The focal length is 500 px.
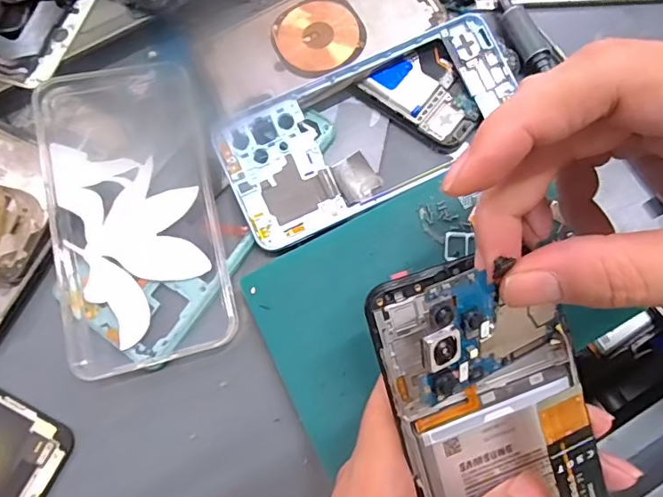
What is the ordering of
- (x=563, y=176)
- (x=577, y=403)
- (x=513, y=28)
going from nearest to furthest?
(x=577, y=403)
(x=563, y=176)
(x=513, y=28)

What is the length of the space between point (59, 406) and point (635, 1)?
39.5 centimetres

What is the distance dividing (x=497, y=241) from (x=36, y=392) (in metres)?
0.238

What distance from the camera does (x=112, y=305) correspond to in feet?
0.863

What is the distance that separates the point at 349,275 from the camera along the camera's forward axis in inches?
9.73

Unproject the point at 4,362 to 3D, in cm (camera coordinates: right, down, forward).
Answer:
(-16.7, 5.8, 27.2)

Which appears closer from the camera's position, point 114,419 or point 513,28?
point 114,419

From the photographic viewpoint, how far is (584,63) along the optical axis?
0.125 metres

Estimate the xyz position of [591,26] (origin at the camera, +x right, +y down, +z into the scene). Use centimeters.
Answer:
(15.6, -13.3, 28.6)

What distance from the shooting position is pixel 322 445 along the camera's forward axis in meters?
0.226

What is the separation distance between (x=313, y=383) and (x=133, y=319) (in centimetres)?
9.9

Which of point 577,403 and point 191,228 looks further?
point 191,228

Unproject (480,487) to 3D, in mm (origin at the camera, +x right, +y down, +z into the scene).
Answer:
(55, 88, 186)

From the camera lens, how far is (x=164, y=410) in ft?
0.836

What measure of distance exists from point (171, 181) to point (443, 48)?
16.9 centimetres

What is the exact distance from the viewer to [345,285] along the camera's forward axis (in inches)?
9.70

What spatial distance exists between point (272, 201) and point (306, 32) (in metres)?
0.102

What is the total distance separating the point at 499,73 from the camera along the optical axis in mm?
271

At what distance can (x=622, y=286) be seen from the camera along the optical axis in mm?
142

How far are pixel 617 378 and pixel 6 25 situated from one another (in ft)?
1.442

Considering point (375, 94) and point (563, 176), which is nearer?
point (563, 176)

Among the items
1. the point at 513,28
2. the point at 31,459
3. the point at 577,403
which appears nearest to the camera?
the point at 577,403

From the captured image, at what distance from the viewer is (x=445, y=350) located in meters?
0.159
